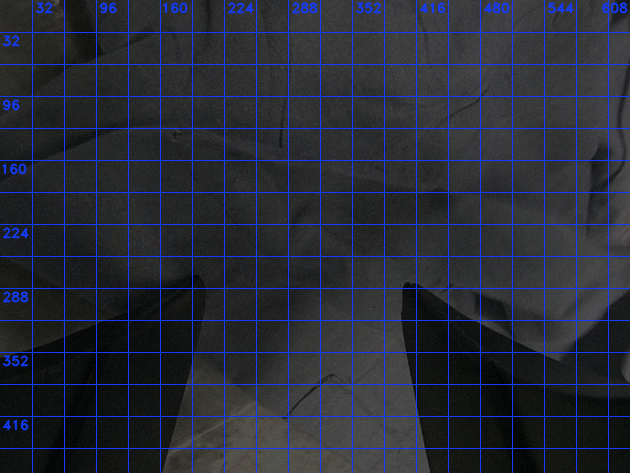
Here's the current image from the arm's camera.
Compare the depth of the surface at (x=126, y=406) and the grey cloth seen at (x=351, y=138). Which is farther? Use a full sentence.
Measured from the camera, the farther of the surface at (x=126, y=406) and the grey cloth seen at (x=351, y=138) is the grey cloth seen at (x=351, y=138).
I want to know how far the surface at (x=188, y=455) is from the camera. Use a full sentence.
Looking through the camera, the surface at (x=188, y=455) is about 0.188 meters away.
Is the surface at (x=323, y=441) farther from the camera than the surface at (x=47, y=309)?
yes
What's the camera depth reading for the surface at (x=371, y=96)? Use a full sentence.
The surface at (x=371, y=96) sits 0.150 meters from the camera.
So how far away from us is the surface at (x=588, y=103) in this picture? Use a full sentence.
The depth of the surface at (x=588, y=103) is 0.228 meters.
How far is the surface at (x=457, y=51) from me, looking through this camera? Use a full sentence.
In camera coordinates, the surface at (x=457, y=51) has a depth of 0.158 meters.
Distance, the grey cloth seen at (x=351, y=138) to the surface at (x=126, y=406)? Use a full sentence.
The estimated distance from the surface at (x=126, y=406) to the grey cloth seen at (x=351, y=138) is 0.110 meters.
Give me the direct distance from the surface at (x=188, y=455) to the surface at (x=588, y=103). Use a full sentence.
Going straight from the surface at (x=188, y=455) to the surface at (x=588, y=103) covers 0.266 meters.
